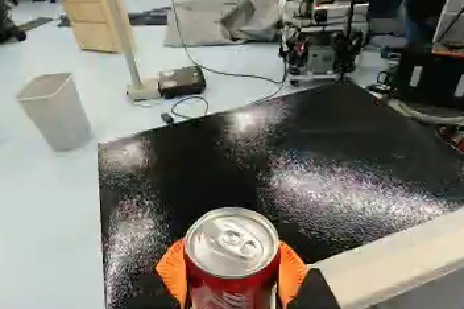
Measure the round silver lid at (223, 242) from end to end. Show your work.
True size ≈ 5.6 cm
Endpoints: (185, 242), (278, 242)
Size in pixels = 278 - 185 = 93 px
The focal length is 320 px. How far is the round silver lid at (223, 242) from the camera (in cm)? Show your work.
Distance from the camera = focal length · true size / size in pixels = 320 · 5.6 / 93 = 19.3 cm
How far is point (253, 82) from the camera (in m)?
2.550
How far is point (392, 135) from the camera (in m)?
0.456
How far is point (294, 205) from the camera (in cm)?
37.4
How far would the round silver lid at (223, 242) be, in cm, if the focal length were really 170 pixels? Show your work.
Distance from the camera = focal length · true size / size in pixels = 170 · 5.6 / 93 = 10.2 cm
